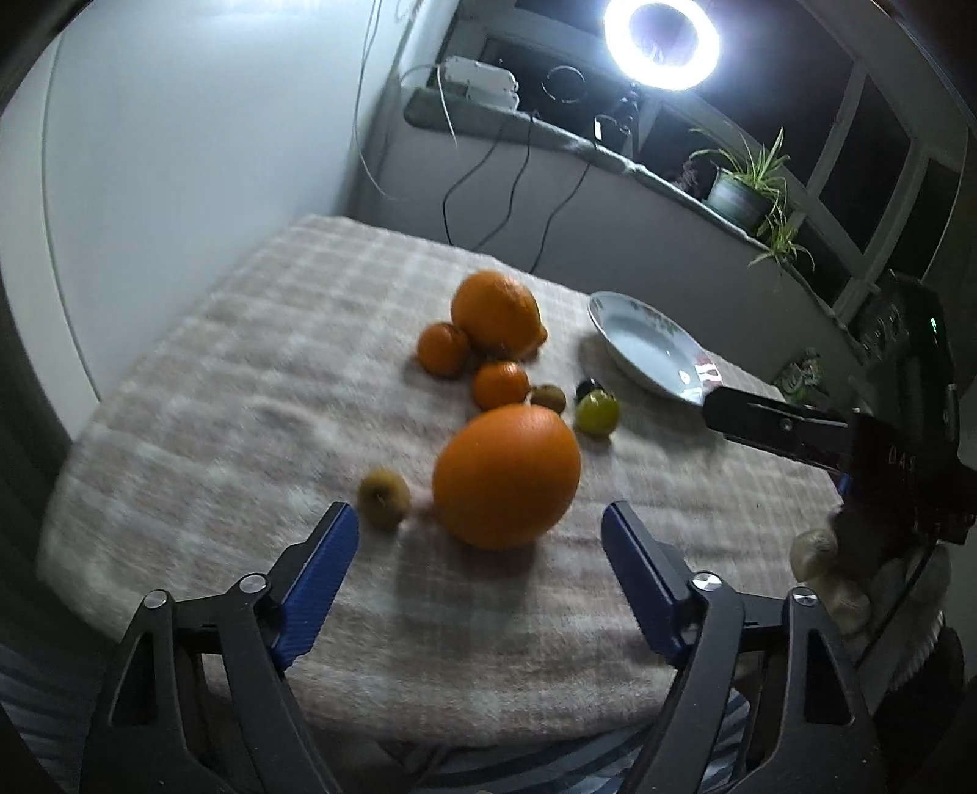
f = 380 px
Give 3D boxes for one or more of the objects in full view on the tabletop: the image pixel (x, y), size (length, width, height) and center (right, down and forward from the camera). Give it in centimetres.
- orange fruit: [510, 475]; [6.0, 5.6, 5.8]; [0.6, 4.5, 17.5] cm

